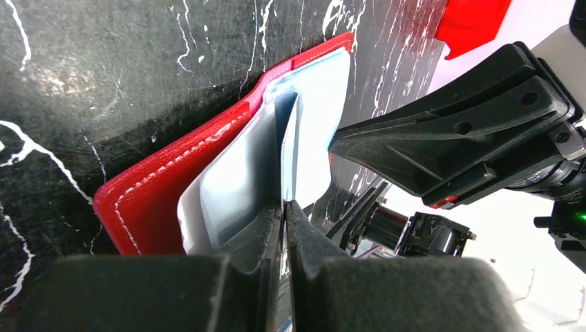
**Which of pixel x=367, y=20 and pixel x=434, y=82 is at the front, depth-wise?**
Pixel x=367, y=20

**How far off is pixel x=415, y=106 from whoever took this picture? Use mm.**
Around 190mm

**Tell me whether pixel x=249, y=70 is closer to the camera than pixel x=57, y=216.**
Nope

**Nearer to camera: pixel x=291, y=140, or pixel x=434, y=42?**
Pixel x=291, y=140

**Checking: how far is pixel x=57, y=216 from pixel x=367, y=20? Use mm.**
Around 203mm

